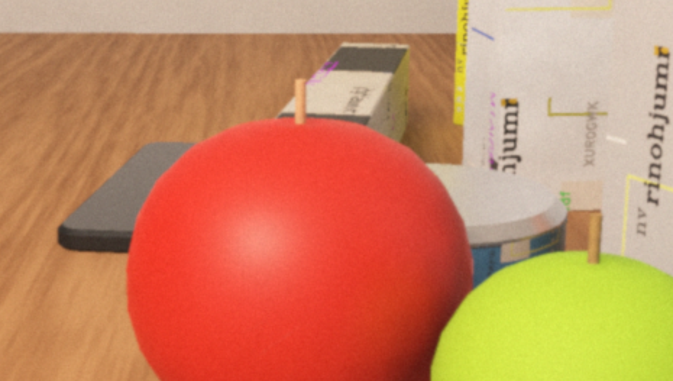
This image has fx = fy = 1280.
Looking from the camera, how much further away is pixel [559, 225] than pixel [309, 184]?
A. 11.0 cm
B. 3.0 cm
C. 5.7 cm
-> A. 11.0 cm
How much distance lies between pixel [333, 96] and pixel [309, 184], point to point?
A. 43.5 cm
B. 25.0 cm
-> B. 25.0 cm
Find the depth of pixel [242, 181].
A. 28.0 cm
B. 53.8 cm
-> A. 28.0 cm
